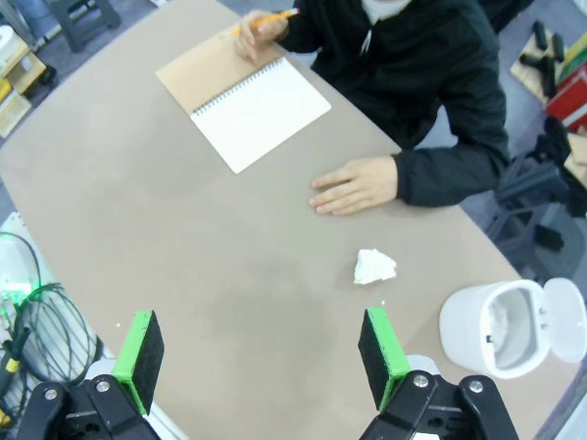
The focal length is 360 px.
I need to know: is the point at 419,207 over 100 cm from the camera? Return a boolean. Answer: false
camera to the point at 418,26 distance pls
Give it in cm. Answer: 51.6 cm
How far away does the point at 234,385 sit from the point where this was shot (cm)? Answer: 50.2 cm
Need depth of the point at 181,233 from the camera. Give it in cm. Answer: 55.2 cm
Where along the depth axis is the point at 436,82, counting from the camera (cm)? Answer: 57.5 cm
